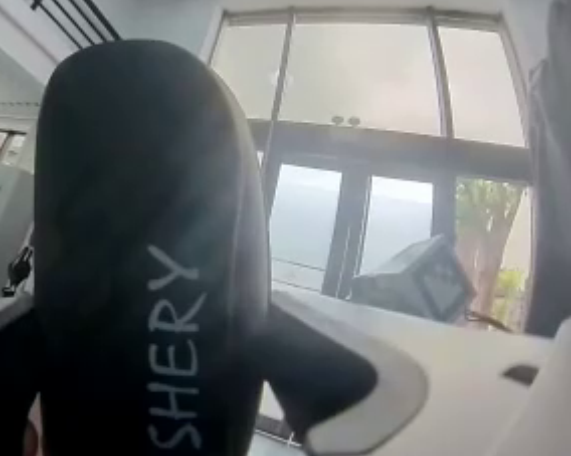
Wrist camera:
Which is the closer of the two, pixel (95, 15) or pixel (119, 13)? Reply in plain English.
Pixel (95, 15), it seems.
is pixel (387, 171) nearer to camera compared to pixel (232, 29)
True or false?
True.
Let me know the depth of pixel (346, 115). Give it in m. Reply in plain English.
Close to 3.05 m.
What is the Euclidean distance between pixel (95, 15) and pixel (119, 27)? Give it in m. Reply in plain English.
Around 0.57 m, point to point.
